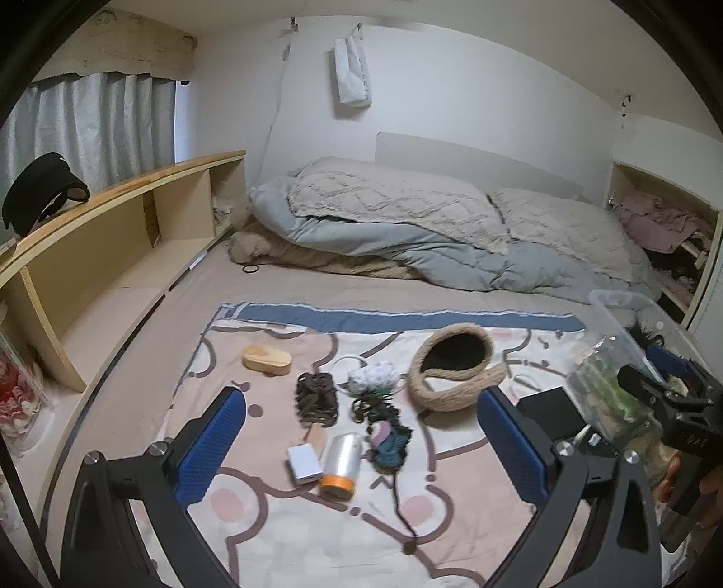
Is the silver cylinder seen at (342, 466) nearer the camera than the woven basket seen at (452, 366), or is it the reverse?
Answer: The nearer one is the silver cylinder.
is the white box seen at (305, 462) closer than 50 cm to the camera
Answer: yep
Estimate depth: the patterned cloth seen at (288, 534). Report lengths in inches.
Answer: It's roughly 9.2 in from the lens.
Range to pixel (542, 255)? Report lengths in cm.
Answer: It's roughly 76.4 cm from the lens.
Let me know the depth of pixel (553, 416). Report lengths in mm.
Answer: I'd say 337 mm.
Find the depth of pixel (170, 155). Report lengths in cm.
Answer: It's about 82.8 cm away.
